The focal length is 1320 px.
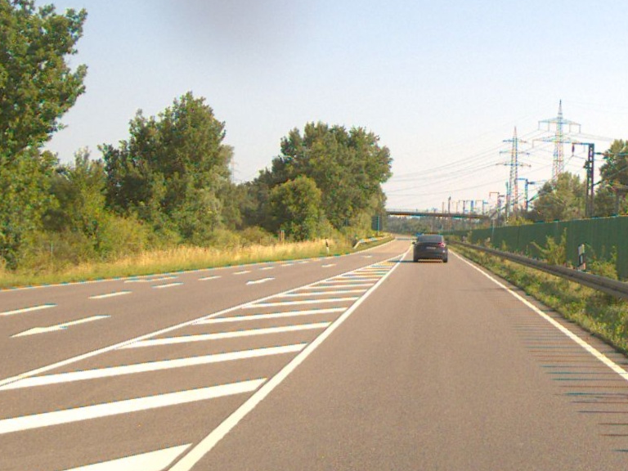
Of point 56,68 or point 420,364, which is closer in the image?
point 420,364

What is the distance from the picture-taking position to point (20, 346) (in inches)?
708

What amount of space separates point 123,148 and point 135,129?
2877mm

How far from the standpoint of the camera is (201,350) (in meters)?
17.3

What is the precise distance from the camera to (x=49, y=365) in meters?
15.2

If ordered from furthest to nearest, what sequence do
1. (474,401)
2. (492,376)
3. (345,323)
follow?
(345,323) → (492,376) → (474,401)

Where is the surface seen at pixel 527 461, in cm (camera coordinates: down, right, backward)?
(149, 147, -905)

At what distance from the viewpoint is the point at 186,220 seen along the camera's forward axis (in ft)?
216

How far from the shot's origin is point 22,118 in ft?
136

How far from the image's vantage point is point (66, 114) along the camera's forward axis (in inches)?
1714

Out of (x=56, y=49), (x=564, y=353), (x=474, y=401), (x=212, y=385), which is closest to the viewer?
(x=474, y=401)

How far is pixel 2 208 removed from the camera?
138 feet

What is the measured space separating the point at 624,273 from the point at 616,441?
55.0 ft

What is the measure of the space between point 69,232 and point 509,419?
40403 millimetres

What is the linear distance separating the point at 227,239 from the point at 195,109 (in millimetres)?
10087

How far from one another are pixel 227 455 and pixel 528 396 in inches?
166

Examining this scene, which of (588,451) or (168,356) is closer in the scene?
(588,451)

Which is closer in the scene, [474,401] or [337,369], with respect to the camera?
[474,401]

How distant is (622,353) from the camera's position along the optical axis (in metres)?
16.9

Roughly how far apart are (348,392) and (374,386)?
0.48 metres

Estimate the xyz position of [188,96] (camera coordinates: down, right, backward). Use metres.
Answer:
(-6.52, -6.09, -65.80)

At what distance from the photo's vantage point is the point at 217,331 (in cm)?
2044

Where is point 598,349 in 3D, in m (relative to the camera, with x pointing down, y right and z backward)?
(1.47, 3.82, -17.51)
